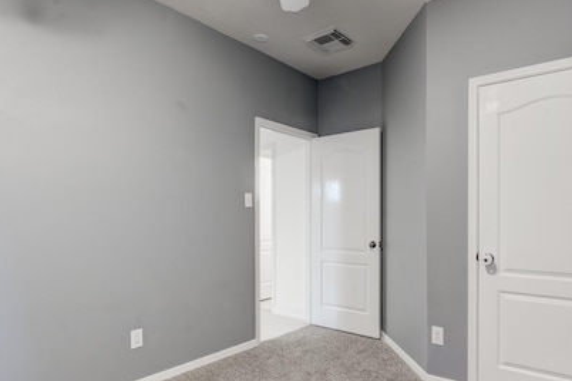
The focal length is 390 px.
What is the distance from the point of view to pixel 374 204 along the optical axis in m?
3.59

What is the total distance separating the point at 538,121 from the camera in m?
2.19

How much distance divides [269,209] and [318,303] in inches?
92.8

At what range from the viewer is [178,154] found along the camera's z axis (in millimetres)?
2943

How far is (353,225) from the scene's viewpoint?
12.3ft

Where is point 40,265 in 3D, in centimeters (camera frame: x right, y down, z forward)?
(-135, 43, 222)

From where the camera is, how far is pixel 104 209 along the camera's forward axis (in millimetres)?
2523

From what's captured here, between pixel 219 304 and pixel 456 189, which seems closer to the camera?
pixel 456 189

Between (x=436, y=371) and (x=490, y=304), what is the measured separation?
23.9 inches

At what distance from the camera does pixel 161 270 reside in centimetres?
276

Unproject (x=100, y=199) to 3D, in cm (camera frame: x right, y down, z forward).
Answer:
(-114, 7, 251)

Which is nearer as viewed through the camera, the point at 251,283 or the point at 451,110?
the point at 451,110

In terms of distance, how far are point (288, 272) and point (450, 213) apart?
244 centimetres

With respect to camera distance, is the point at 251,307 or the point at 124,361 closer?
the point at 124,361

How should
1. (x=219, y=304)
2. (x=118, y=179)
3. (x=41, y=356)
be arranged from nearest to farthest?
(x=41, y=356) → (x=118, y=179) → (x=219, y=304)

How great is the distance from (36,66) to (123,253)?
1.16 meters

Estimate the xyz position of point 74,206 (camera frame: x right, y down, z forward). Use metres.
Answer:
(-1.23, 0.11, 2.39)

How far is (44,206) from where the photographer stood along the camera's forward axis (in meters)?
2.28

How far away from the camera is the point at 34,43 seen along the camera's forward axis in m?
2.32

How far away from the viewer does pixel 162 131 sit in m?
2.87

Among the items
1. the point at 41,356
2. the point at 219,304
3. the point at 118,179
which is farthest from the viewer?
the point at 219,304

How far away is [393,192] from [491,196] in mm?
1091

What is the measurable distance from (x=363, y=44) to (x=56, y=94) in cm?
234
